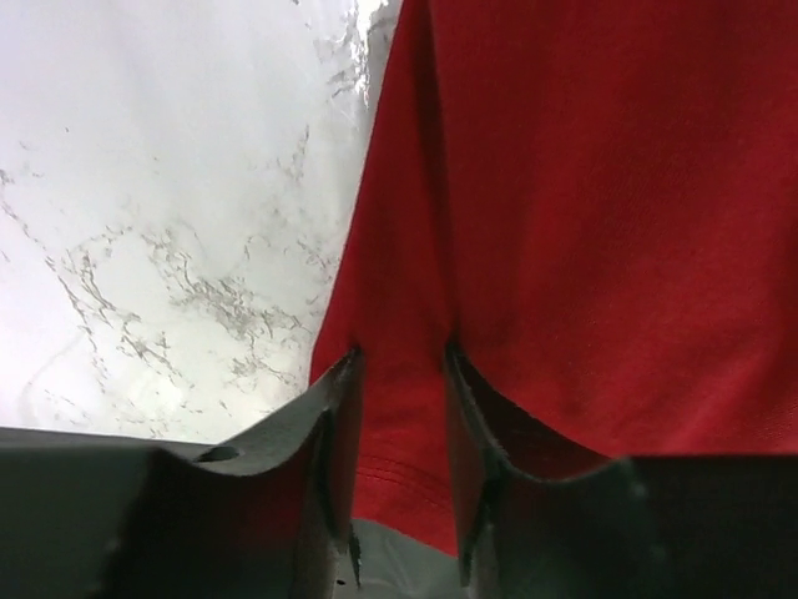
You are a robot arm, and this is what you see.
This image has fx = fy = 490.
Operator: Quick one: fingertip distance to the red cloth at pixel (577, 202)?
Robot: 0.07 meters from the fingertips.
